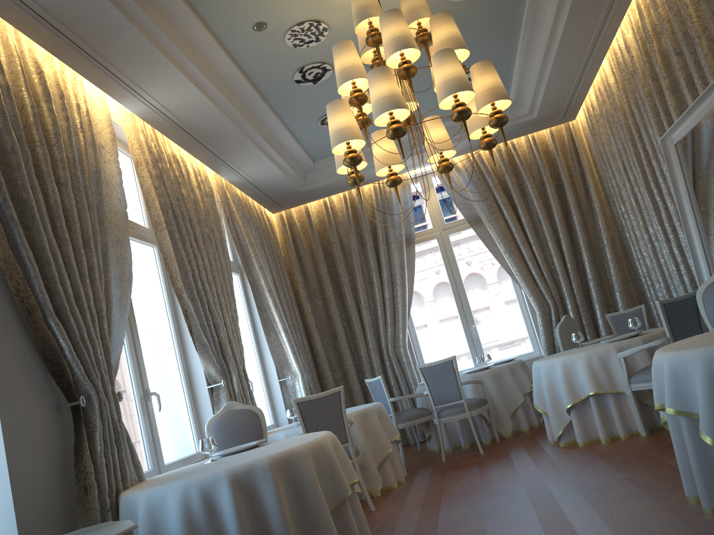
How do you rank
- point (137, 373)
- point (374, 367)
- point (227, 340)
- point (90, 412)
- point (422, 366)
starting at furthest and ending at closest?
point (374, 367) > point (422, 366) > point (227, 340) > point (137, 373) > point (90, 412)

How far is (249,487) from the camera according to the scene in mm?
3542

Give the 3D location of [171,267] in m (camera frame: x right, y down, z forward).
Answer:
(-1.79, 0.00, 5.98)

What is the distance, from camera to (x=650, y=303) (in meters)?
8.68

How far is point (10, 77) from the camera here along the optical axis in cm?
439

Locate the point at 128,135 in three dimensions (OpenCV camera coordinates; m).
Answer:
(-2.20, -1.27, 5.96)

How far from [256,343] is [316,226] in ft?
7.96

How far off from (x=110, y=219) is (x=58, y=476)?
220 centimetres

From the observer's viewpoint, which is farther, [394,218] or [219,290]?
[394,218]

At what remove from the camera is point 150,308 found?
6420 millimetres

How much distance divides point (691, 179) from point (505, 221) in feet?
12.3

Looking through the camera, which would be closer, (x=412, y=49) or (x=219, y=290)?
(x=412, y=49)

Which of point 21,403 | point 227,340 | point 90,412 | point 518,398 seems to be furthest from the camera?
point 518,398

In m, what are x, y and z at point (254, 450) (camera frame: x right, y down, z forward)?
(-0.71, 1.28, 4.31)

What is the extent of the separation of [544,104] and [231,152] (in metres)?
4.31

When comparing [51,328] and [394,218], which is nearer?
[51,328]

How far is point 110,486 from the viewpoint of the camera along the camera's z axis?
3.82m

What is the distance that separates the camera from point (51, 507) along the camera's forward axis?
3.62 metres

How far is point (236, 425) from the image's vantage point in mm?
5295

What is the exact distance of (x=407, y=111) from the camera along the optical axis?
14.1ft

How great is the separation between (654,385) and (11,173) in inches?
162

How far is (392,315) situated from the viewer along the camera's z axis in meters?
9.44

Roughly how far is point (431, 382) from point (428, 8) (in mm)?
4012
